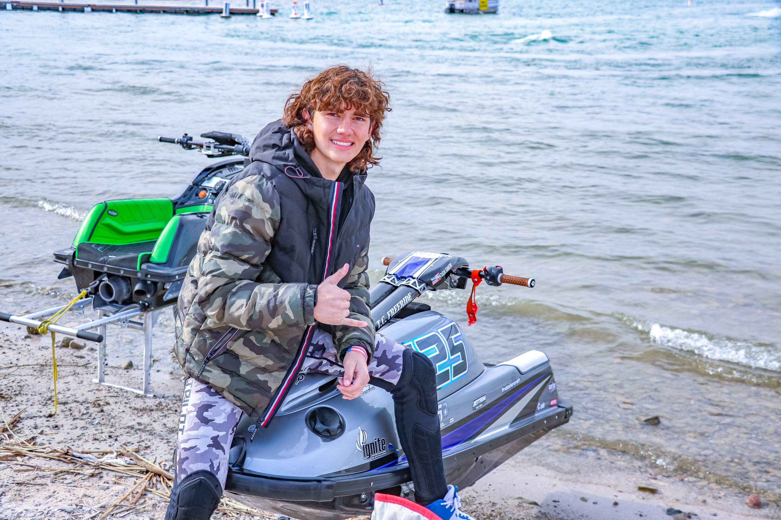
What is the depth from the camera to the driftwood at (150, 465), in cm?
324.6
